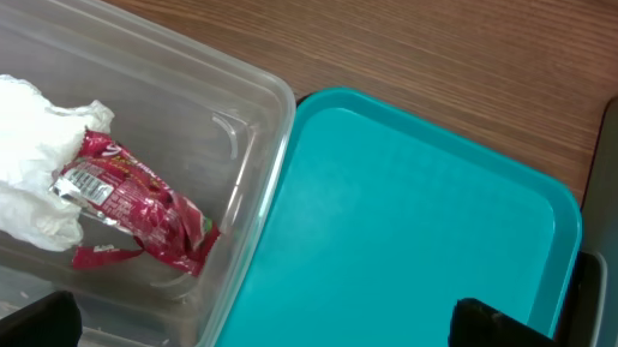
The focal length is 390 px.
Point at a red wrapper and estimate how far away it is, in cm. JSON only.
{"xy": [106, 180], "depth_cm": 25.1}
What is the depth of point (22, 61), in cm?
30.7
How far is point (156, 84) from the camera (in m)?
0.322
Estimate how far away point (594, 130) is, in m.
0.394
